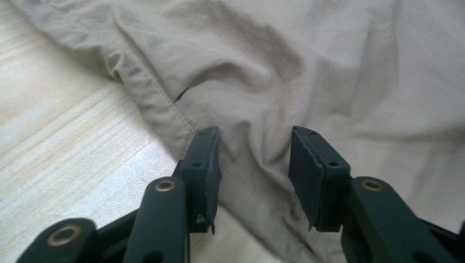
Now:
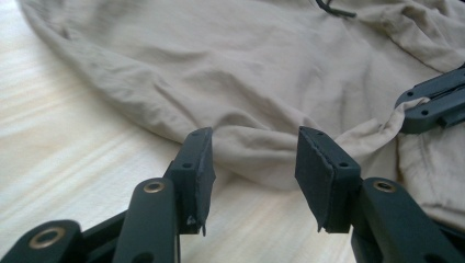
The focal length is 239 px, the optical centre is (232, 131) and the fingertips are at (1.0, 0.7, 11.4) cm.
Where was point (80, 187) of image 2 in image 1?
[51, 158]
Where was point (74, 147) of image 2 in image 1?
[40, 109]
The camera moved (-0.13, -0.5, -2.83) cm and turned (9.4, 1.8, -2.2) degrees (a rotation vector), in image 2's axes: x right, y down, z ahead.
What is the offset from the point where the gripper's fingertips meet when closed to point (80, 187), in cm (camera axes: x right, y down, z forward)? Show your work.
Match in image 1: (51, 158)
Lens distortion: small
Without the rotation = (51, 158) rotated by (-9.4, -1.8, 2.2) degrees = (31, 192)
Parallax in x = 31 - 80 = -49 px
Pixels from centre = 31 - 232 = -201 px
Depth = (focal length * move right - pixels from centre * move ahead) / parallax = (239 * (-0.13) - (-201) * (-2.83)) / (-49) = (-31.07 - 568.83) / (-49) = -599.9 / (-49) = 12.2 cm
Right of the camera = (x - centre x) * depth / focal length = (80 - 232) * 12.2 / 239 = -7.8 cm
Down from the camera = (y - centre y) * depth / focal length = (187 - 131) * 12.2 / 239 = 2.9 cm
From the fingertips = (right, down, depth) - fingertips = (-7.8, 2.9, 12.2) - (1.0, 0.7, 11.4) = (-8.8, 2.2, 0.8) cm
Between the fingers? no
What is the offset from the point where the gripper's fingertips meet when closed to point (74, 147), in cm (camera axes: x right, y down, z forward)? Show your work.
Match in image 1: (40, 109)
Lens distortion: small
Without the rotation = (40, 109) rotated by (-9.4, -1.8, 2.2) degrees = (28, 141)
Parallax in x = 28 - 74 = -46 px
Pixels from centre = 28 - 232 = -204 px
Depth = (focal length * move right - pixels from centre * move ahead) / parallax = (239 * (-0.13) - (-204) * (-2.83)) / (-46) = (-31.07 - 577.32) / (-46) = -608.39 / (-46) = 13.2 cm
Right of the camera ≈ -8.9 cm
Down from the camera ≈ 0.9 cm
From the fingertips = (right, down, depth) - fingertips = (-8.9, 0.9, 13.2) - (1.0, 0.7, 11.4) = (-9.9, 0.2, 1.8) cm
Between the fingers? no
